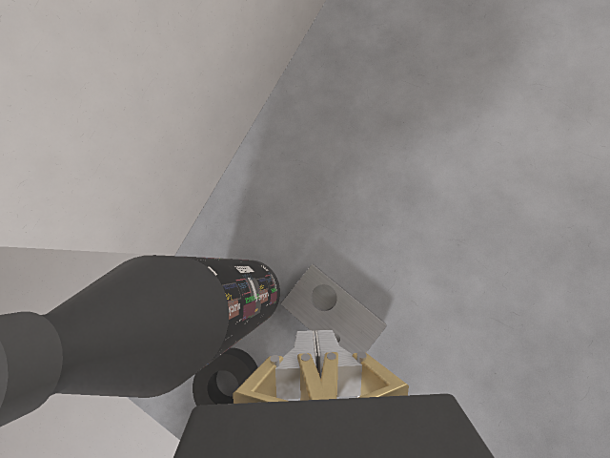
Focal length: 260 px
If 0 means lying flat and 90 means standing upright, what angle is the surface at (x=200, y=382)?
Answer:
0 degrees
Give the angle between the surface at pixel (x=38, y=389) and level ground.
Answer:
90 degrees
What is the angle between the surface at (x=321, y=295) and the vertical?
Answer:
90 degrees
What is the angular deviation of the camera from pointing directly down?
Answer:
11 degrees
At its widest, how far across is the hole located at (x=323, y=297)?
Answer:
25 millimetres
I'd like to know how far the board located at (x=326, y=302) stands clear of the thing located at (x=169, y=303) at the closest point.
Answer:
5 millimetres
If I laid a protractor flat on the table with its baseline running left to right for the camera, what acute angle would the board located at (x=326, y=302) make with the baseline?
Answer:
39 degrees
